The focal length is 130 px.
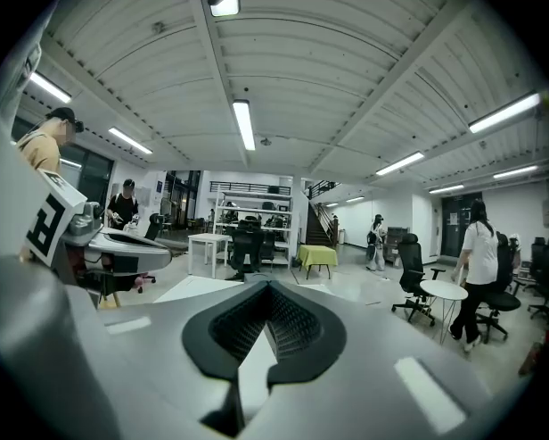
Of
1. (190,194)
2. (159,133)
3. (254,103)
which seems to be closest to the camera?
(254,103)

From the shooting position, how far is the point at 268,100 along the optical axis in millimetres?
1590

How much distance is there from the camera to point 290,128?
2222 mm

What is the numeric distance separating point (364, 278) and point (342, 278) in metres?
0.58

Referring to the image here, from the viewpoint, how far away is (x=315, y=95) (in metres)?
1.43

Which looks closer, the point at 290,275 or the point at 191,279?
the point at 191,279

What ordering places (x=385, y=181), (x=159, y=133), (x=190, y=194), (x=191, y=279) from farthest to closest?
(x=190, y=194) → (x=385, y=181) → (x=159, y=133) → (x=191, y=279)

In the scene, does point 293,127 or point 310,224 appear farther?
point 310,224

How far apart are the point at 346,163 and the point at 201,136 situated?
368.7 centimetres

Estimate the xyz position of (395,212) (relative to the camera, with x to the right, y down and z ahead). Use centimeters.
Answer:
(422.5, -23.7, 381.7)

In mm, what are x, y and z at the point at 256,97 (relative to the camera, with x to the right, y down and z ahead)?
(-253, -1772, 1537)

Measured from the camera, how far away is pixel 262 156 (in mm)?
3455

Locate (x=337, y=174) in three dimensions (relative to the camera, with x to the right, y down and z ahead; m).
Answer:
(2.025, -1.455, 3.994)

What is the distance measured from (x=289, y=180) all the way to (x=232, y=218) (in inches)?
133.42

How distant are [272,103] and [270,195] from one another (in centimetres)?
204.8

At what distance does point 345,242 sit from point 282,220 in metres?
4.05

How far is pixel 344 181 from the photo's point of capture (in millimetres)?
4028

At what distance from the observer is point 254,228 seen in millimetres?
1957

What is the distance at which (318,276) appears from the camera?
2952 mm

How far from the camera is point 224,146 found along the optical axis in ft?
9.72

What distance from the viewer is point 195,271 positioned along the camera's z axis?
2464mm

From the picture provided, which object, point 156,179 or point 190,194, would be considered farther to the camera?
point 190,194

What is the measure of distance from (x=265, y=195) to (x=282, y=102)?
6.774 feet
